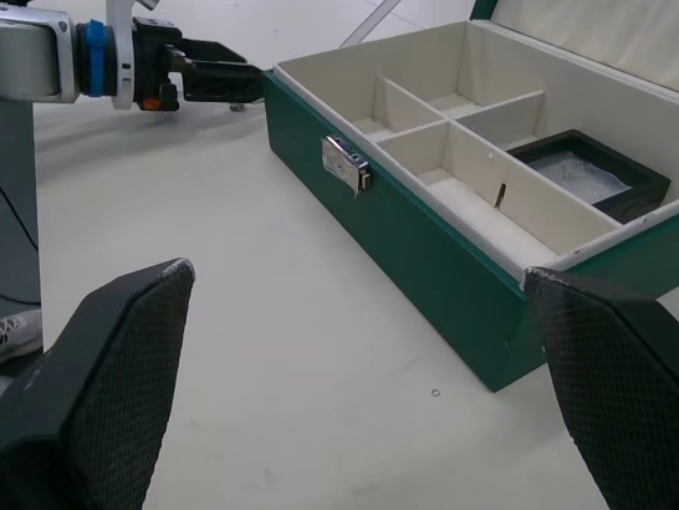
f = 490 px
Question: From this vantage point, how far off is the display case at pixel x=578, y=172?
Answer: 29.3 cm

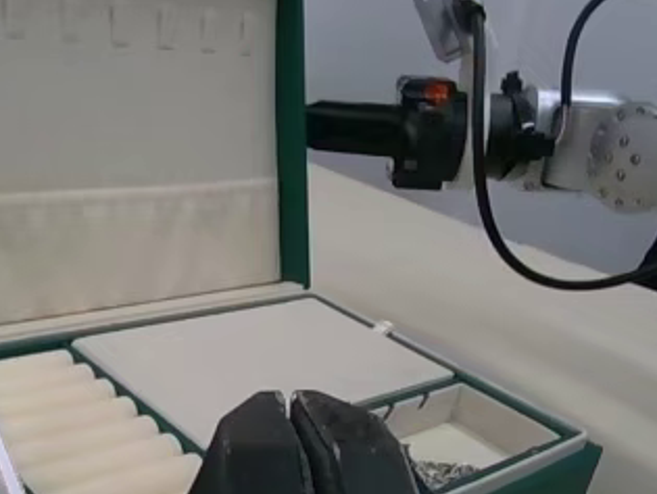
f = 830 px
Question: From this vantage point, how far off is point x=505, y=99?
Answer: 46.3 cm

